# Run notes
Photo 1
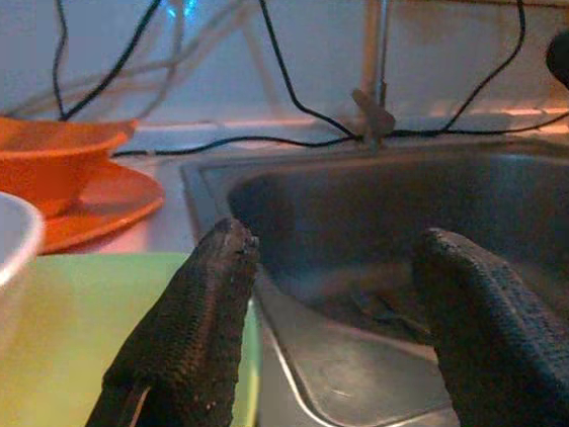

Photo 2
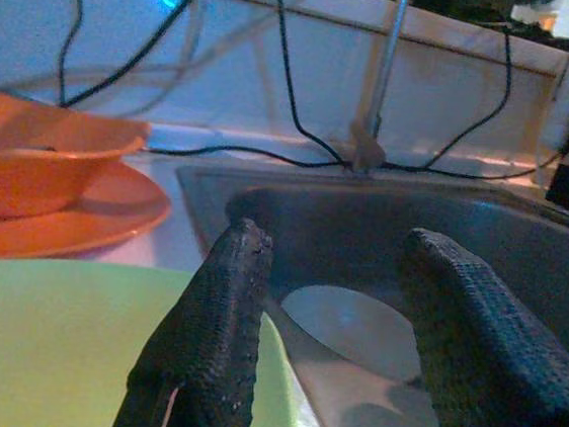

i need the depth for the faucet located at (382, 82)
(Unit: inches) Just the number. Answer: 21.3
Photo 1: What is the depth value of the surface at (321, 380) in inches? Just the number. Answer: 6.0
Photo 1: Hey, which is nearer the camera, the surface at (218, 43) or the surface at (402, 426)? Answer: surface at (402, 426)
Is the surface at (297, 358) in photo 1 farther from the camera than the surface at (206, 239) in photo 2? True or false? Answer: False
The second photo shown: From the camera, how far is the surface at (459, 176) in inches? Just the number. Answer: 27.5
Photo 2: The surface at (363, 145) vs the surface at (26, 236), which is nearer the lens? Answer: surface at (26, 236)
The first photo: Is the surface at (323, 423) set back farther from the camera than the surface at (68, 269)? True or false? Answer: False
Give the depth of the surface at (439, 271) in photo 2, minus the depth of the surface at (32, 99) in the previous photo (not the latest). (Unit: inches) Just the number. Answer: -14.7
